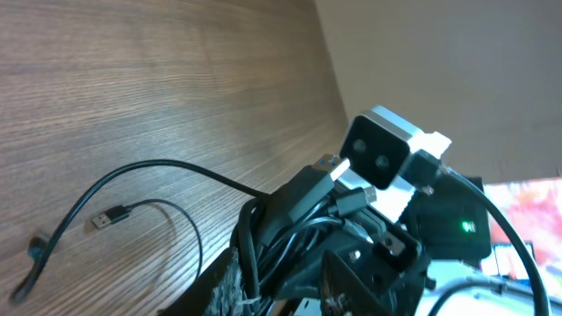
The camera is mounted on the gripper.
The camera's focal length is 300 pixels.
1. Camera-to-surface at (455, 130) range? Report lengths in cm. Number only.
70.9
2. Camera-to-plain wall at (465, 57) range? Report lengths in cm. Number only.
65.4
3. Camera-to-surface at (417, 94) range? Report lengths in cm. Number only.
72.4
4. Camera-to-surface at (249, 34) range? Report lengths in cm. Number only.
51.1
5. Camera-to-surface at (194, 212) range? Report lengths in cm. Number only.
36.1
6. Camera-to-surface at (119, 17) range? Report lengths in cm. Number only.
31.8
7. If you measured from the camera, how much farther would the surface at (130, 246) be than the surface at (405, 197)? Report lengths in cm. Number only.
9.1
